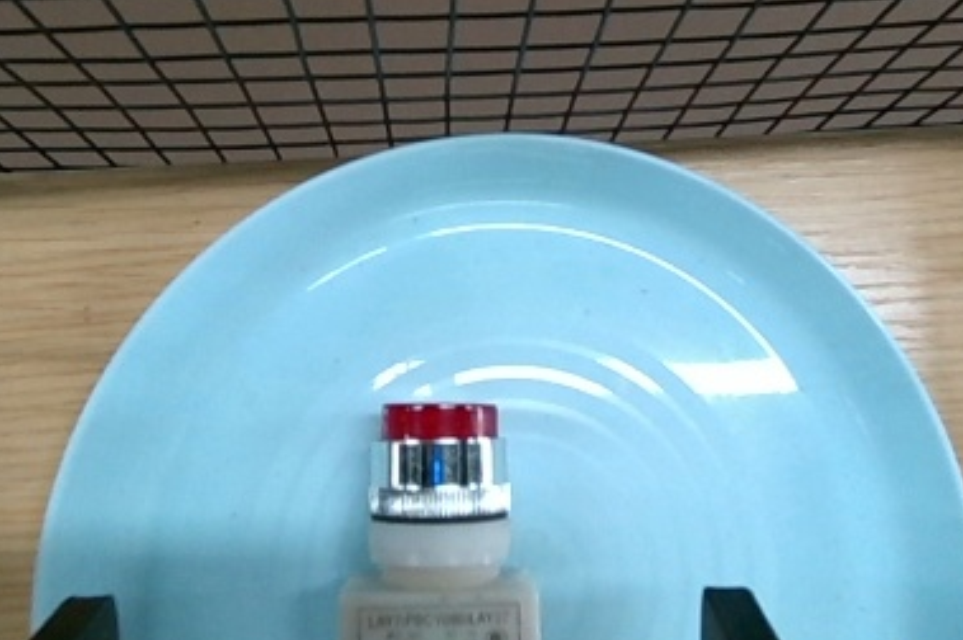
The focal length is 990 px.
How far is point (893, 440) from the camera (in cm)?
20.5
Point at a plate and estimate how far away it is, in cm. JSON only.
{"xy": [715, 415], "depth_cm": 21.2}
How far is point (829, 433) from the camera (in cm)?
21.0
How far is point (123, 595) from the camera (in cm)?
19.2
